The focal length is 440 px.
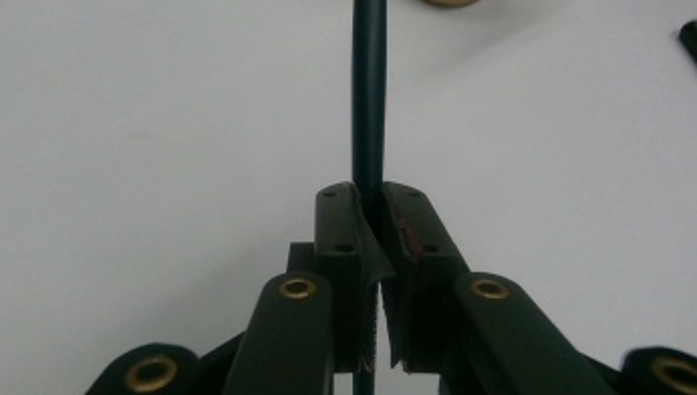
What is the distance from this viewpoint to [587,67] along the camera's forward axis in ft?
0.82

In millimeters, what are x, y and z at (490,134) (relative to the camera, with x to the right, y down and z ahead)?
(68, -31, 215)

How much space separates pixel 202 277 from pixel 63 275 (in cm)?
4.9

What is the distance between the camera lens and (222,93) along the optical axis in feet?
0.67

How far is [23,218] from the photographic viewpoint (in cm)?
15.9

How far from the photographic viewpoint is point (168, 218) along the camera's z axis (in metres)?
0.17

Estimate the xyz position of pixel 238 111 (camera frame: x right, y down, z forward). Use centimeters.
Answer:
(-5.1, -4.0, 20.1)

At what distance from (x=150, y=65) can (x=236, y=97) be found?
4.8 centimetres

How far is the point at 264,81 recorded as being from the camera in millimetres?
213

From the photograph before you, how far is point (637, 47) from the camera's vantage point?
0.27 m

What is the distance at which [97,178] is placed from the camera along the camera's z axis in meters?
0.17

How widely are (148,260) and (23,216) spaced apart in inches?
2.07

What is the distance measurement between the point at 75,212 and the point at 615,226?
0.738 feet

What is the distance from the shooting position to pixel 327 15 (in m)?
0.25

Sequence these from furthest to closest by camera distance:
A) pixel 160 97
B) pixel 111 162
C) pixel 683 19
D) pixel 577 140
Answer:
pixel 683 19 → pixel 577 140 → pixel 160 97 → pixel 111 162

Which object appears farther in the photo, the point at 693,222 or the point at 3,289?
the point at 693,222

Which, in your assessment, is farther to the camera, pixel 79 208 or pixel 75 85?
pixel 75 85

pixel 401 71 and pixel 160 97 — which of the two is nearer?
pixel 160 97

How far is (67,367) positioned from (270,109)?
13.0cm

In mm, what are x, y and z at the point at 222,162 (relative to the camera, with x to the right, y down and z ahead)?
(-54, -15, 185)

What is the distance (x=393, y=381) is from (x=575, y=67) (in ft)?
0.66

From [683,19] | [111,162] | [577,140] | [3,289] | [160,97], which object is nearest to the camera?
[3,289]

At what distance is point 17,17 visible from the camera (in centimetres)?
21.3
